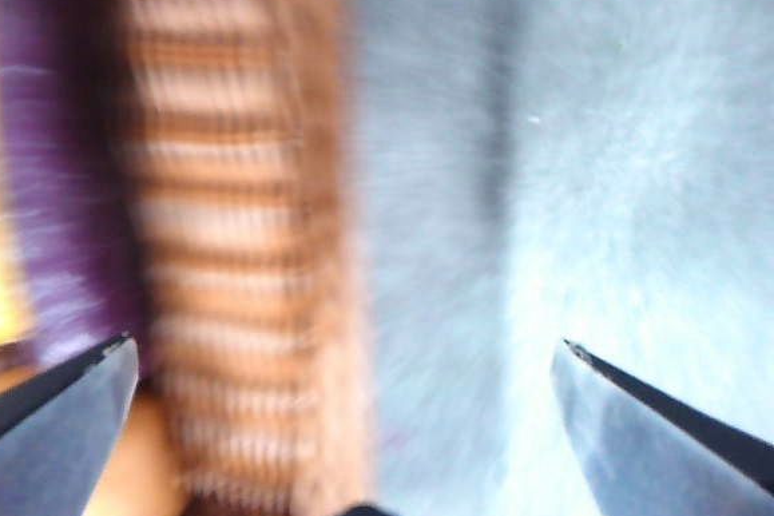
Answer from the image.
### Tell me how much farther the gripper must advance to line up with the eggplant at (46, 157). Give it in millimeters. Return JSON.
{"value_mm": 36}

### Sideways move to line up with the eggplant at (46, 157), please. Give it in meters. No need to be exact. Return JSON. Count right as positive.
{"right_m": -0.08}

